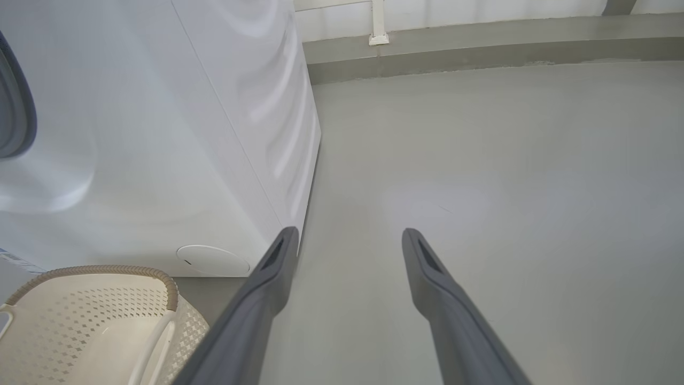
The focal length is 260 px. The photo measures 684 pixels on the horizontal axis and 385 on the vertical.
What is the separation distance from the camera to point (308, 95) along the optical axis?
0.552 meters

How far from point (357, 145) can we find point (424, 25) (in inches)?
24.94

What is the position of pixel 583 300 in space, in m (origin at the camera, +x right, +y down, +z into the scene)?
(0.337, 0.151, 0.351)

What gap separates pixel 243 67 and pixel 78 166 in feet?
0.680

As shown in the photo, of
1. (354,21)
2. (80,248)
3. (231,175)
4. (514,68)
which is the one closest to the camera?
(231,175)

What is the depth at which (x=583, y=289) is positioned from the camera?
0.360 metres

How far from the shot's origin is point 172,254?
0.383m

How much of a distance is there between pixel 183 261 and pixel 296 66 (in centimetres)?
38.5

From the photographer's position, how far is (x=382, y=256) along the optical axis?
0.445 m

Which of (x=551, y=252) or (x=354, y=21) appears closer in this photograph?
(x=551, y=252)

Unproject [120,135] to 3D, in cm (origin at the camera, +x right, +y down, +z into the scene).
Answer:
(-19.0, -4.9, 21.8)

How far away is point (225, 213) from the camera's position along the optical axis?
296mm

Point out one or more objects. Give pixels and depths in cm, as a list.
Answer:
- grey floor (524, 149): 56.4 cm
- basket (107, 270): 33.7 cm
- white washing machine (160, 133): 21.5 cm

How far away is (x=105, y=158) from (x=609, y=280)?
643mm

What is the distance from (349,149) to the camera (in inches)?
25.57

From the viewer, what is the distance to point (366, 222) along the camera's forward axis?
1.635ft

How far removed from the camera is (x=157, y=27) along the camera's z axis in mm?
176

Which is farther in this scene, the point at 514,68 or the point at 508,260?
the point at 514,68
